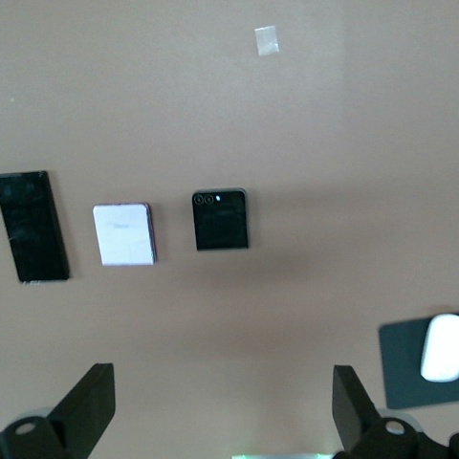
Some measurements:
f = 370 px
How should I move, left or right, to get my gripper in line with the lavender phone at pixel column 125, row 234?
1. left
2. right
1

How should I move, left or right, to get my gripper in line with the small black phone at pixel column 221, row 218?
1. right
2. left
2

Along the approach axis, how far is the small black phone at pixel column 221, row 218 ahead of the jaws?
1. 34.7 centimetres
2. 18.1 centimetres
1

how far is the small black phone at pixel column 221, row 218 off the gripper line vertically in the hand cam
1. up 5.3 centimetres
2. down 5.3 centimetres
1

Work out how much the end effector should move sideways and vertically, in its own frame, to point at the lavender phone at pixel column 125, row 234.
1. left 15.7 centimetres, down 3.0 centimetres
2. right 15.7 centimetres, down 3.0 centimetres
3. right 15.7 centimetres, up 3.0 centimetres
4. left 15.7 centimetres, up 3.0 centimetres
4

